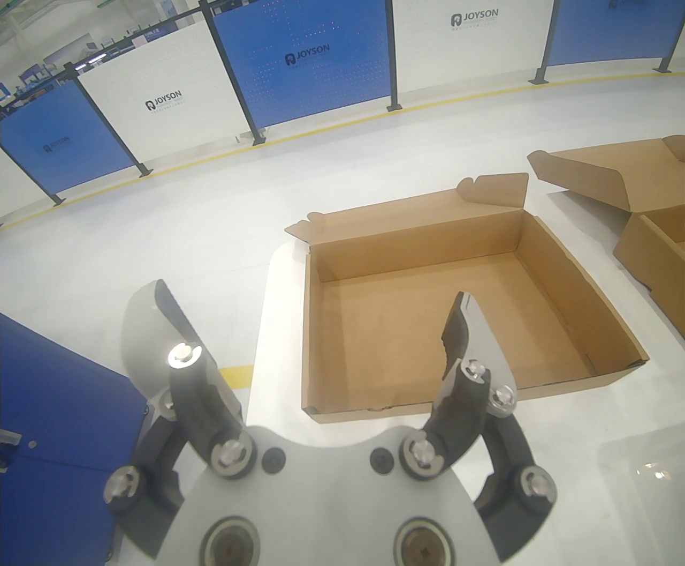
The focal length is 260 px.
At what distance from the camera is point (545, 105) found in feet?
6.989

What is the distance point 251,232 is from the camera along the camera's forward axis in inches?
70.90

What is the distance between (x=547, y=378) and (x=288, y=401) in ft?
0.958

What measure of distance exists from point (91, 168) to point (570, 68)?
18.337 feet

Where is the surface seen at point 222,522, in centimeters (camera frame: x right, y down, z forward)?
(-2.3, 4.9, 5.0)

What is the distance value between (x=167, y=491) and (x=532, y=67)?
386.0 cm

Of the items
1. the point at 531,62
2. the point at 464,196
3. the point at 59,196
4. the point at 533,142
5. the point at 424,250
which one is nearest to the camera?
the point at 424,250

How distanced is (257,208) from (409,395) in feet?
6.452

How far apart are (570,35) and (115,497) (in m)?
3.913

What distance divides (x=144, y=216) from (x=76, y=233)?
84.6 centimetres

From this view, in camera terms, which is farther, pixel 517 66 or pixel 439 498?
pixel 517 66

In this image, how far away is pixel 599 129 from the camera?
1.743m

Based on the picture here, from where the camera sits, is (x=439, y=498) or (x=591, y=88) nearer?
(x=439, y=498)

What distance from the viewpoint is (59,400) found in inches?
29.17

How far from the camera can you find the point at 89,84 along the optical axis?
2.277 meters

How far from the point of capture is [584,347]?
268 mm

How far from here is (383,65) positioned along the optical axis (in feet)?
7.852

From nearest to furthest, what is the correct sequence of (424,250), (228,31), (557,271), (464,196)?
(557,271), (424,250), (464,196), (228,31)

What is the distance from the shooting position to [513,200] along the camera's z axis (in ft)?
1.230

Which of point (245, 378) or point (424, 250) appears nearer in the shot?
point (424, 250)

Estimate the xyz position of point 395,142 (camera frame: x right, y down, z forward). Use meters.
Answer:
(0.555, -1.218, 2.210)

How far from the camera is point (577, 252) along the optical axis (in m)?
0.360

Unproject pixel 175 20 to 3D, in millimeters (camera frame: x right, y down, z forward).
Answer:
(-1385, -2316, 2043)
